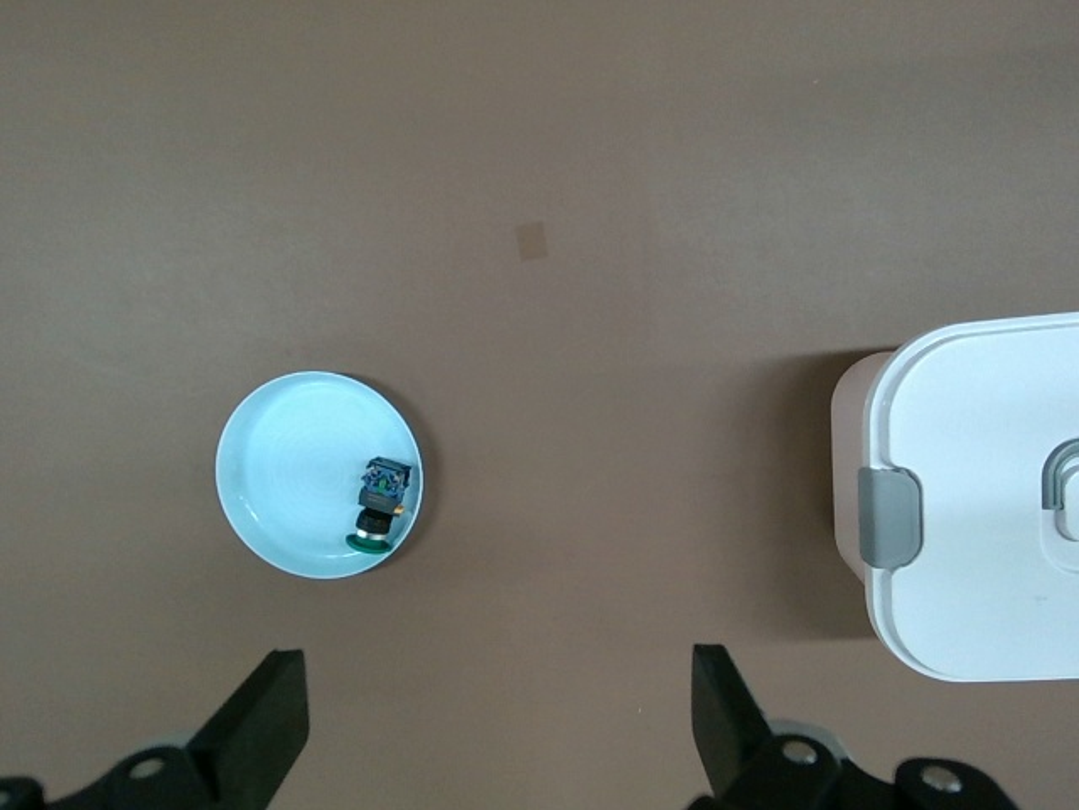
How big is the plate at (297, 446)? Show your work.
Physical size ≈ 18.4 cm
Opposite edges: (216, 475), (422, 475)
Apparent size = 422 - 216 = 206 px
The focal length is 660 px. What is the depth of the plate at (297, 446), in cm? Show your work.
Distance from the camera = focal length · physical size / apparent size = 660 · 18.4 / 206 = 59.0 cm
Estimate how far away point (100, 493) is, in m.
0.606
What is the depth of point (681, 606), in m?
0.590
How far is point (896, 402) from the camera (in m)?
0.409
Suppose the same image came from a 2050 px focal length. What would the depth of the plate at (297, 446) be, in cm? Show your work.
Distance from the camera = focal length · physical size / apparent size = 2050 · 18.4 / 206 = 183.1 cm
